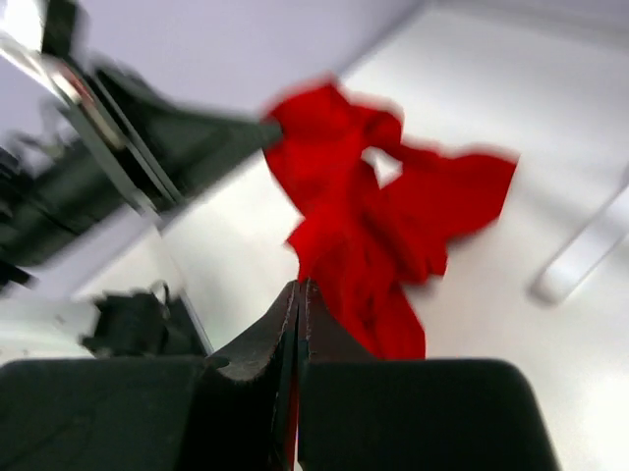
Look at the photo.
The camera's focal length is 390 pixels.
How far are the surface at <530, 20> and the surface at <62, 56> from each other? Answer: Somewhere around 69.6 centimetres.
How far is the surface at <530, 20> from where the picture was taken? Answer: 63.7 centimetres or so.
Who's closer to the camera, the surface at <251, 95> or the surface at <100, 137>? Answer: The surface at <100, 137> is closer.
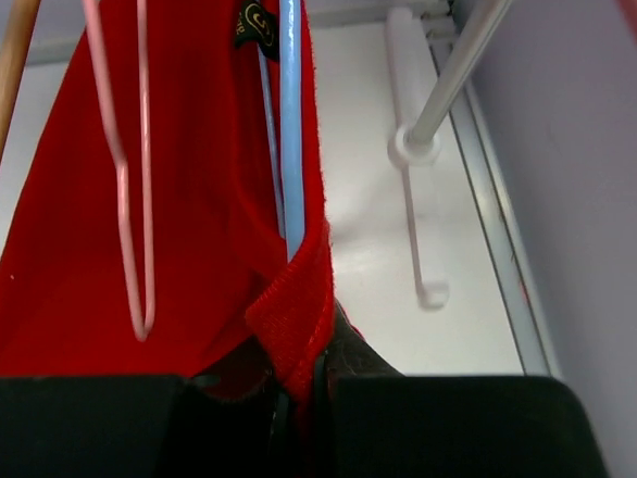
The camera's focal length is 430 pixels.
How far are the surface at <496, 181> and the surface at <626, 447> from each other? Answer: Somewhere around 32.0 centimetres.
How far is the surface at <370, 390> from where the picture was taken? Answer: 3.3 centimetres or so.
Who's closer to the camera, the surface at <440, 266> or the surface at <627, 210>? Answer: The surface at <627, 210> is closer.
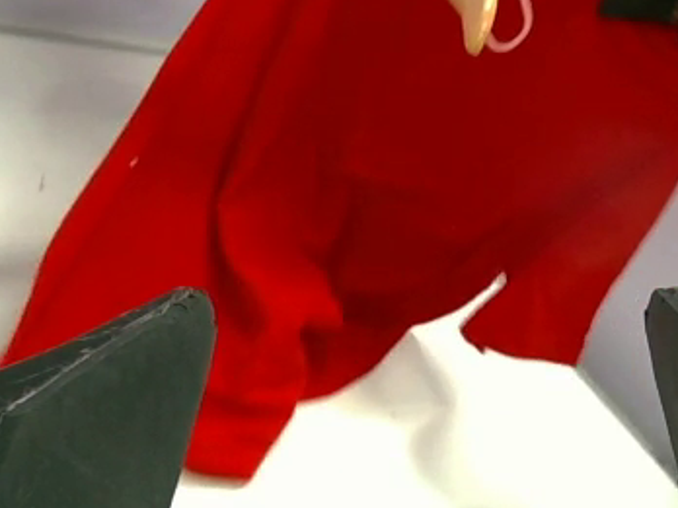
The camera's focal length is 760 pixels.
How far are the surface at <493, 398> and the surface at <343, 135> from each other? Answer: Somewhere around 29.8 centimetres.
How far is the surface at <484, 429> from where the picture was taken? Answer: 64.8 centimetres or so.
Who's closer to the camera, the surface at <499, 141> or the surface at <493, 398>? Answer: The surface at <499, 141> is closer.
